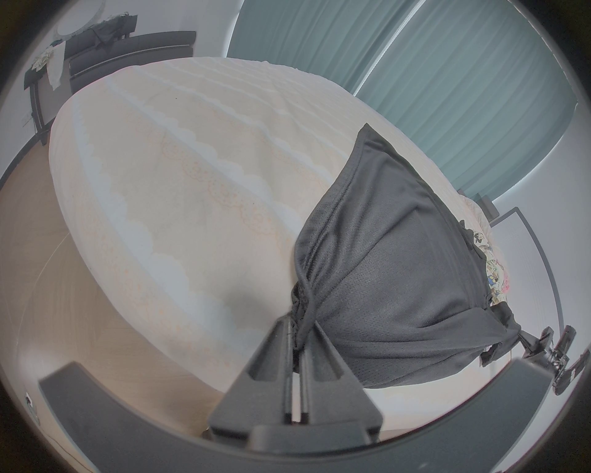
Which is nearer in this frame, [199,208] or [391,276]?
[199,208]

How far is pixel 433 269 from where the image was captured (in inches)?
6.01

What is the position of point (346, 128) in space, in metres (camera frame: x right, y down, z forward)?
(0.107, -0.222, 0.281)

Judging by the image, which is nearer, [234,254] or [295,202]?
[234,254]

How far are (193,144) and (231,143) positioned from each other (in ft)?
0.11

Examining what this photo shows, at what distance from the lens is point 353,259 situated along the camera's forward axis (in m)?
0.11

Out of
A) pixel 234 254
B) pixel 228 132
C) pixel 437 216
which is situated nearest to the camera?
pixel 234 254

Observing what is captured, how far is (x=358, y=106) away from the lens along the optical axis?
599 millimetres

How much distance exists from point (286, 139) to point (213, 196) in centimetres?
11.8

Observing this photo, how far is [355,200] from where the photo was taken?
14.7cm

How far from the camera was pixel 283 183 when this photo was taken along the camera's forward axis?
12.6 centimetres

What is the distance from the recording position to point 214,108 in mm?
146

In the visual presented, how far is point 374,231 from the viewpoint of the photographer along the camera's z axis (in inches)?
5.30

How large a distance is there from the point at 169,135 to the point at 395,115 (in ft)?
5.71

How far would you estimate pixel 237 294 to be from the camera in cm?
7.5

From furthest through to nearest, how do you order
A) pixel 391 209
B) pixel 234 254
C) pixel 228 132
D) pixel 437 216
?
1. pixel 437 216
2. pixel 391 209
3. pixel 228 132
4. pixel 234 254

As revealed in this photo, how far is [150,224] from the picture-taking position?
0.07 m

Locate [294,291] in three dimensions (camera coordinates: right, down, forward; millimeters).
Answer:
(0, 31, 87)

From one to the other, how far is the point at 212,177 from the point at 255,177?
3.1 cm

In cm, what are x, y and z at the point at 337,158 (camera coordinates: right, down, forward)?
(5.6, -10.1, 18.9)

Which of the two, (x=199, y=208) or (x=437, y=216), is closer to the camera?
(x=199, y=208)

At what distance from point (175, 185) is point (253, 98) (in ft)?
0.71

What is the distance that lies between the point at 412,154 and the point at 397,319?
0.71 m
